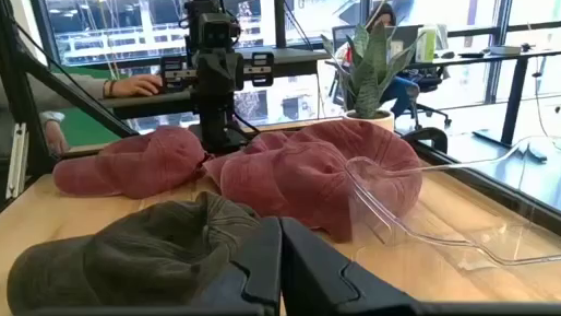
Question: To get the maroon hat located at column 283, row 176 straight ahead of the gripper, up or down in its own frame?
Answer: down

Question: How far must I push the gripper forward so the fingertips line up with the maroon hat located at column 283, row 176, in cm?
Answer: 33.0 cm

